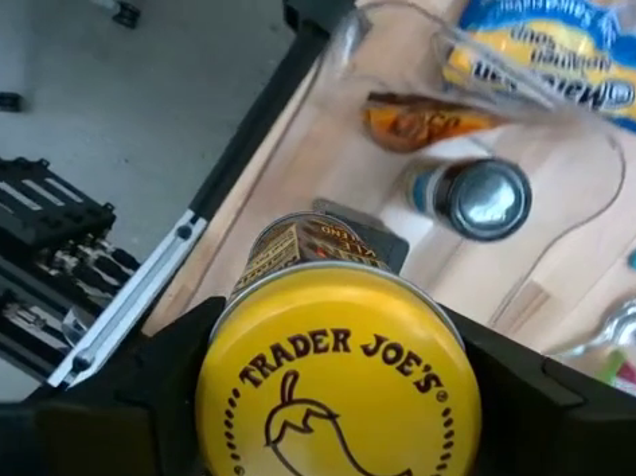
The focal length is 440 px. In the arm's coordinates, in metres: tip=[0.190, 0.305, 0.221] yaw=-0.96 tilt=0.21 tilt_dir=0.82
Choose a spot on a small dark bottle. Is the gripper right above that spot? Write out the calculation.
Small dark bottle: pixel (484, 198)
Where the gripper would land: (325, 318)
Offset right in the image: about 0.088 m
Offset up in the image: about 0.024 m
Image right, in the arm's axes = (cos(yaw), sin(yaw)) = (cos(-0.96), sin(-0.96)) = (0.574, -0.819)
Image up, in the arm's axes = (-sin(yaw), cos(yaw)) = (0.819, 0.574)
Move = offset right * image right + offset up * image up = 0.088 * (0.574, -0.819) + 0.024 * (0.819, 0.574) = (0.070, -0.058) m
Target = tip + move = (0.190, 0.305) + (0.070, -0.058) = (0.260, 0.247) m
Length of the move = sqrt(0.070^2 + (-0.058)^2) = 0.091 m
Lined up (within 0.02 m)? 0.091 >= 0.02, so no
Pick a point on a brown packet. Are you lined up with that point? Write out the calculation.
Brown packet: pixel (424, 121)
Where the gripper would land: (325, 318)
Offset right in the image: about 0.064 m
Offset up in the image: about 0.067 m
Image right, in the arm's axes = (cos(yaw), sin(yaw)) = (cos(-0.96), sin(-0.96)) = (0.574, -0.819)
Image up, in the arm's axes = (-sin(yaw), cos(yaw)) = (0.819, 0.574)
Move = offset right * image right + offset up * image up = 0.064 * (0.574, -0.819) + 0.067 * (0.819, 0.574) = (0.092, -0.014) m
Target = tip + move = (0.190, 0.305) + (0.092, -0.014) = (0.282, 0.291) m
Length of the move = sqrt(0.092^2 + (-0.014)^2) = 0.093 m
Lined up (within 0.02 m)? 0.093 >= 0.02, so no
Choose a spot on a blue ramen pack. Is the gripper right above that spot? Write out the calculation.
Blue ramen pack: pixel (545, 61)
Where the gripper would land: (325, 318)
Offset right in the image: about 0.143 m
Offset up in the image: about 0.106 m
Image right, in the arm's axes = (cos(yaw), sin(yaw)) = (cos(-0.96), sin(-0.96)) = (0.574, -0.819)
Image up, in the arm's axes = (-sin(yaw), cos(yaw)) = (0.819, 0.574)
Move = offset right * image right + offset up * image up = 0.143 * (0.574, -0.819) + 0.106 * (0.819, 0.574) = (0.169, -0.056) m
Target = tip + move = (0.190, 0.305) + (0.169, -0.056) = (0.359, 0.249) m
Length of the move = sqrt(0.169^2 + (-0.056)^2) = 0.178 m
Lined up (within 0.02 m)? 0.178 >= 0.02, so no
